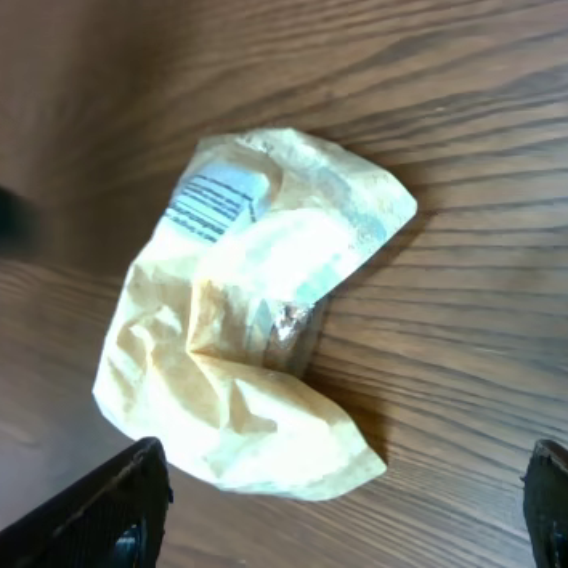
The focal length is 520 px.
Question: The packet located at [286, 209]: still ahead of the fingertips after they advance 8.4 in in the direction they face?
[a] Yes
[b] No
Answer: b

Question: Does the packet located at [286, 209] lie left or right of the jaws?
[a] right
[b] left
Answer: b

